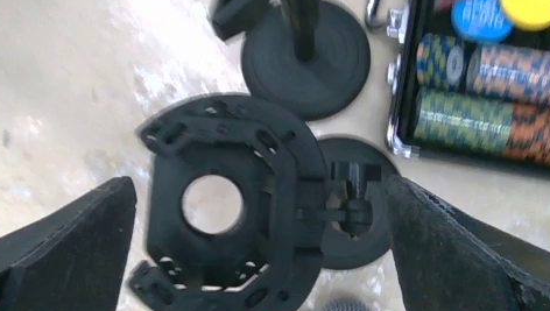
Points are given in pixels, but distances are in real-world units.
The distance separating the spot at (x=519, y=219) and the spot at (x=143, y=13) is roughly 14.4 inches.
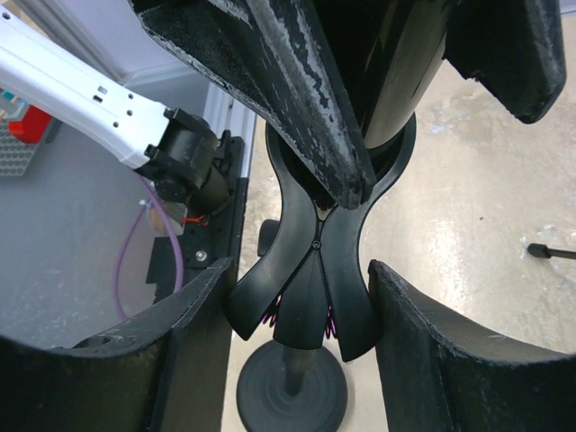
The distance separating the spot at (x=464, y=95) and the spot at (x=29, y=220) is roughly 27.0 inches.
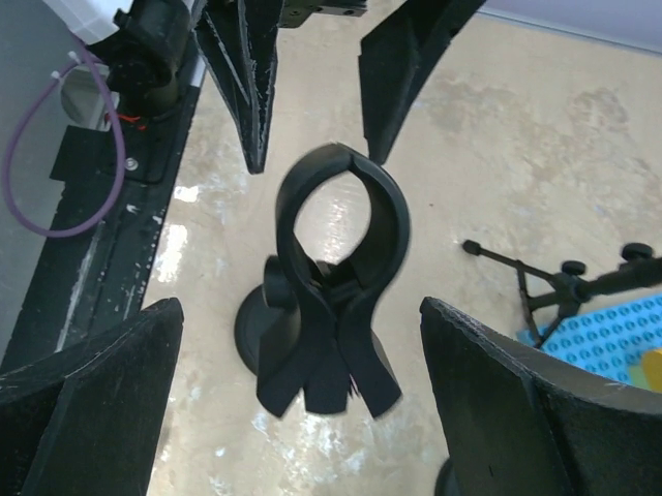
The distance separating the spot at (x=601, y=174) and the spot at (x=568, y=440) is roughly 23.6 inches.
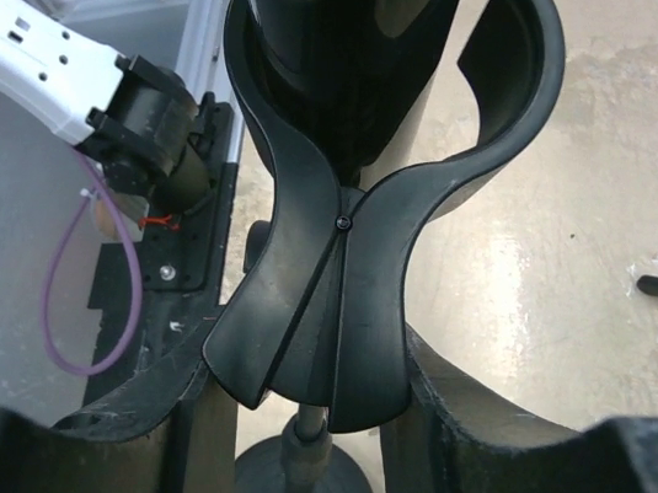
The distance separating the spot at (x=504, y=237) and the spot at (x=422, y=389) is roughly 14.3 inches.
